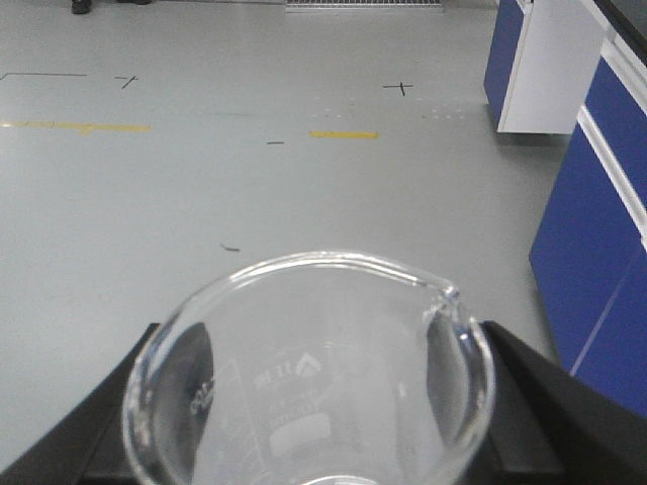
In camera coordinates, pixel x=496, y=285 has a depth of 1.44m.
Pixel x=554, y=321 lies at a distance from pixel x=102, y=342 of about 1.13m.
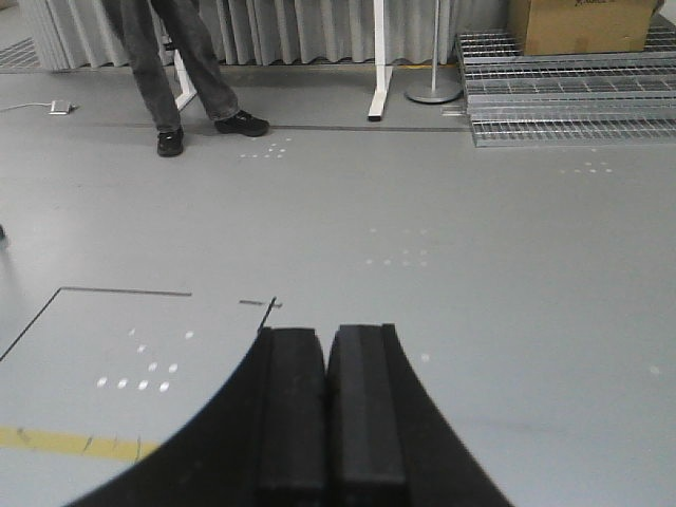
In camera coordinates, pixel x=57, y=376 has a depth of 1.30m.
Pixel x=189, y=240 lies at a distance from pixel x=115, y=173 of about 0.66m.
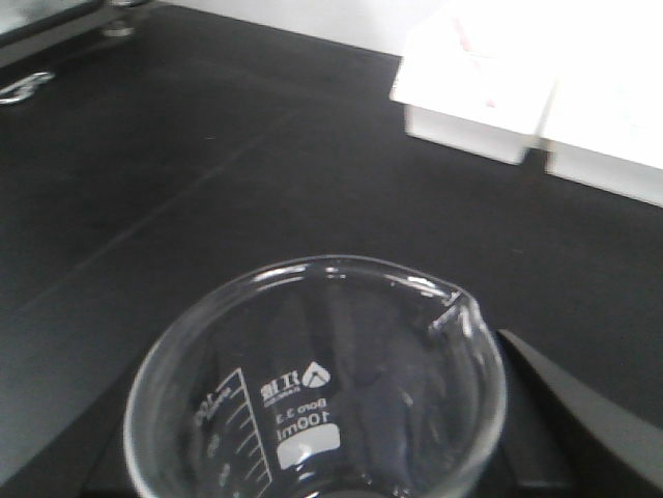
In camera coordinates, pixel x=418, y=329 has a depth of 0.12m.
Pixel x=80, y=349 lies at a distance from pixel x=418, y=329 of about 0.35m.
